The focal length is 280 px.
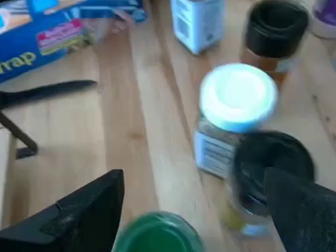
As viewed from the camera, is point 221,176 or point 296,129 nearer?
point 221,176

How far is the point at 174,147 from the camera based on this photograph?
273 mm

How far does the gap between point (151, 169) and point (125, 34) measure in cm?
19.4

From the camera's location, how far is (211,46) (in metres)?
0.337

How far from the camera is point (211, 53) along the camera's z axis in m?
0.332

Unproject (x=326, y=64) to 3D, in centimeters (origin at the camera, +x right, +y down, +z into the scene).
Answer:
(17.7, -6.9, 30.7)

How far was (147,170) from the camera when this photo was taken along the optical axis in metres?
0.263

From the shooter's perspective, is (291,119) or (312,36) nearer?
(291,119)

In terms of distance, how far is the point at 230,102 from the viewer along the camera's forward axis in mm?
165

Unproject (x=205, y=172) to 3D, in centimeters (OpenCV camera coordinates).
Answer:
(3.5, 4.4, 25.7)

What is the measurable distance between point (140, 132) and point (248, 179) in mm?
159

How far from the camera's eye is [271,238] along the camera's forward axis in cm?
22.2

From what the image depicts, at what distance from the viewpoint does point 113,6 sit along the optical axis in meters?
0.334

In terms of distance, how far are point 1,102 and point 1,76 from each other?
0.038m

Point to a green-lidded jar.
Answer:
(157, 247)

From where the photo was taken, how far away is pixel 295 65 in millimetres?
311

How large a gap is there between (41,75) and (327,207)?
0.345m

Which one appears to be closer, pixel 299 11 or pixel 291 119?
pixel 299 11
